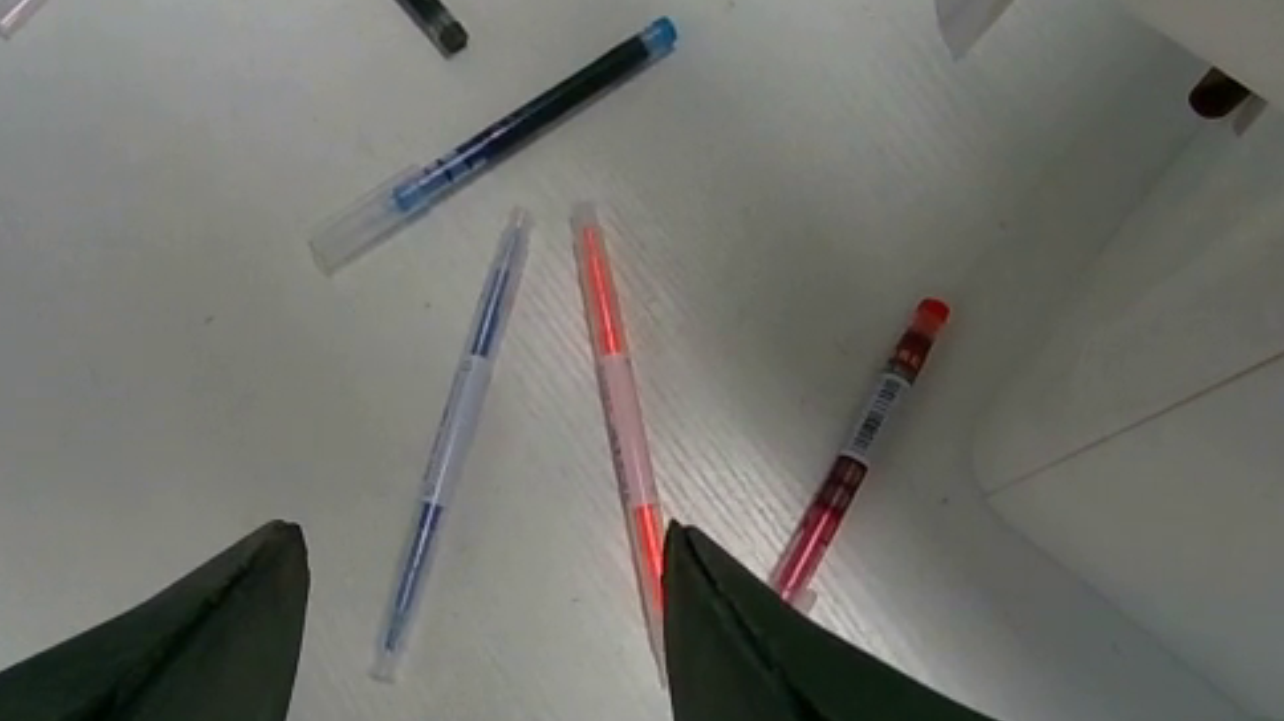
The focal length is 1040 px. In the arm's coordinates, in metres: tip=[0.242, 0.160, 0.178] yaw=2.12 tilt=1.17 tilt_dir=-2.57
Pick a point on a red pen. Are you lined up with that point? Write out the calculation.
Red pen: at (614, 393)
Where the gripper would land if lowered straight down: (530, 644)
Gap right in the image ≈ 0.026 m
Gap up in the image ≈ 0.075 m
Image right, in the arm's axes = (cos(yaw), sin(yaw)) = (cos(2.12), sin(2.12)) = (-0.522, 0.853)
Image up, in the arm's axes = (-sin(yaw), cos(yaw)) = (-0.853, -0.522)
Move = gap right × image right + gap up × image up = 0.026 × (-0.522, 0.853) + 0.075 × (-0.853, -0.522) = (-0.078, -0.017) m
Goal = tip + move = (0.242, 0.160) + (-0.078, -0.017) = (0.164, 0.143) m
Distance to move = √((-0.078)² + (-0.017)²) = 0.080 m
Lined up (within 0.02 m)? 0.080 ≥ 0.02, so no
